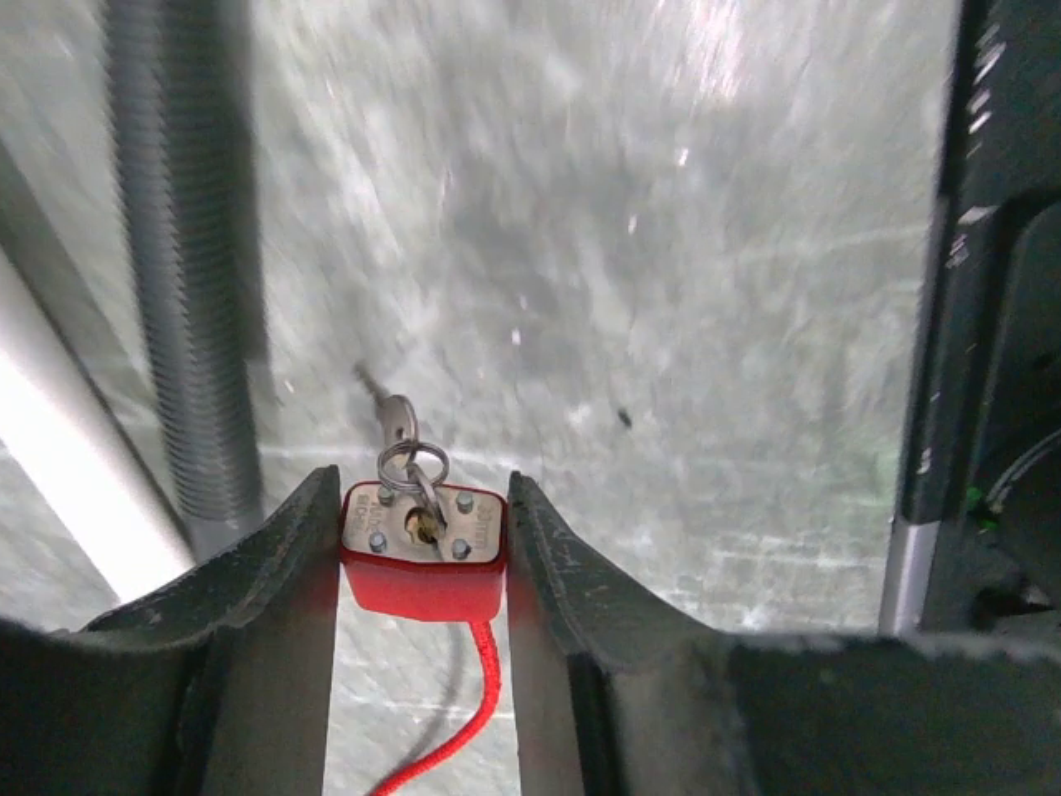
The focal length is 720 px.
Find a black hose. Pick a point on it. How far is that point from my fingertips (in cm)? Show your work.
Where the fingertips would meet: at (431, 486), depth ≈ 14.9 cm
Black hose: at (176, 125), depth ≈ 15.3 cm
Ahead = object depth − fingertip depth = 15.3 − 14.9 = 0.4 cm
Right of the fingertips ≈ -5.5 cm
Down from the fingertips ≈ -7.7 cm
Straight-line distance = √(ahead² + right² + down²) = √(0.4² + (-5.5)² + (-7.7)²) = 9.5 cm
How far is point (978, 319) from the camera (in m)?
0.211
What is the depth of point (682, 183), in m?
0.186
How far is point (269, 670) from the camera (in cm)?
8.0
